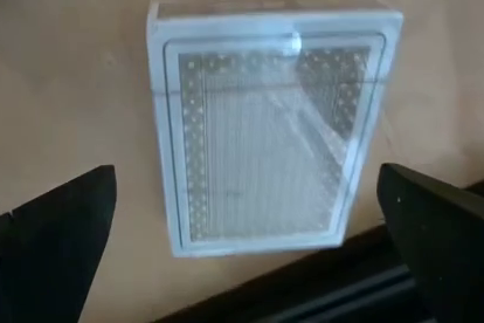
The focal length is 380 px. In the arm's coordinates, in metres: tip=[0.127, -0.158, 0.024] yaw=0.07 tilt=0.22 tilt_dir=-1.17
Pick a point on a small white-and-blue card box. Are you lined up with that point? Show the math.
Small white-and-blue card box: pixel (272, 124)
Where the gripper would land: (239, 146)
Offset right in the picture ≈ 0.011 m
Offset up in the picture ≈ 0.008 m
Picture right, in the arm's axes = (cos(yaw), sin(yaw)) = (cos(0.07), sin(0.07)) = (0.998, 0.070)
Picture up, in the arm's axes = (-sin(yaw), cos(yaw)) = (-0.070, 0.998)
Move = offset right × picture right + offset up × picture up = 0.011 × (0.998, 0.070) + 0.008 × (-0.070, 0.998) = (0.010, 0.009) m
Target = tip + move = (0.127, -0.158) + (0.010, 0.009) = (0.137, -0.149) m
Distance to move = √(0.010² + 0.009²) = 0.013 m
Lined up (within 0.02 m)? 0.013 < 0.02, so yes
